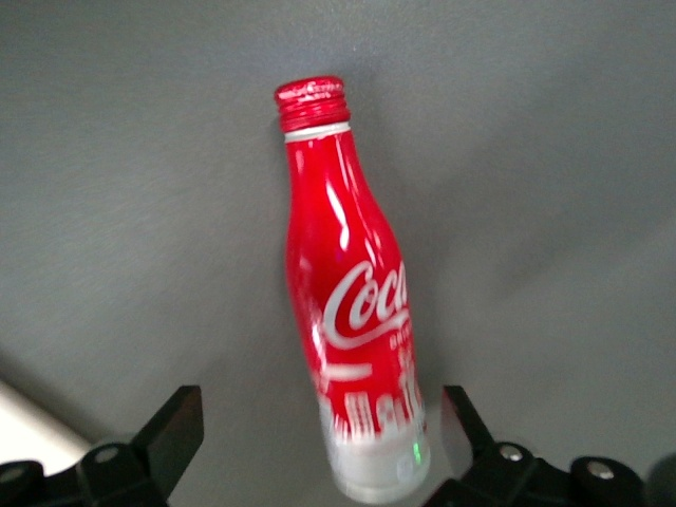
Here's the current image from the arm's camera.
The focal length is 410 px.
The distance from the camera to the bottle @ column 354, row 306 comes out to 156 mm.
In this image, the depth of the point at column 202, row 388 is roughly 216 mm.
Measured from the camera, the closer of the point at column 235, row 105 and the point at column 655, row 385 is the point at column 235, row 105.
